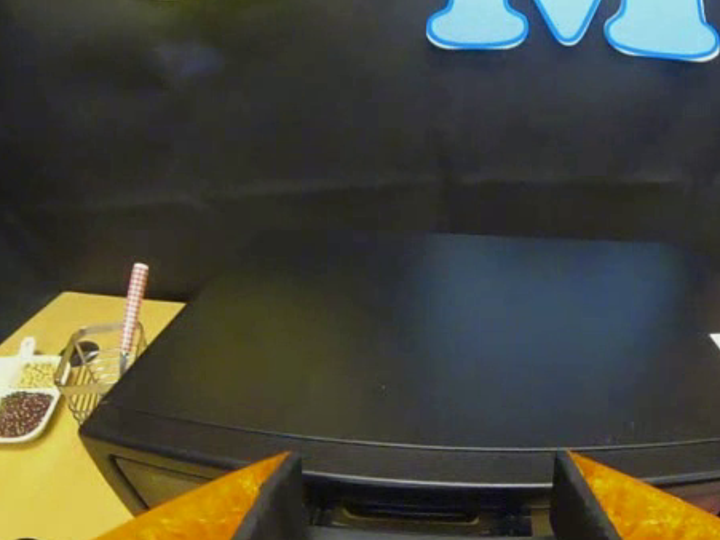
how about the toaster oven near x=470, y=355, is it farther than 10 centimetres from the camera yes
distance camera the point at x=281, y=468
Round it. Spell it out. fourteen centimetres
Is the point at x=324, y=176 in excess of 100 centimetres from the lens? no
Range to the point at x=655, y=283? Round it. Spell it out. twenty-six centimetres
Depth-wise, how much farther is the point at x=152, y=344 than the point at x=126, y=472? Round it. Spell it out. five centimetres
From the camera's point of view, is the point at x=486, y=123 or the point at x=498, y=526 farther away? the point at x=486, y=123
What is the Euclidean distance between the toaster oven near x=470, y=355 and the point at x=655, y=283? Round it. Spell it out. thirteen centimetres
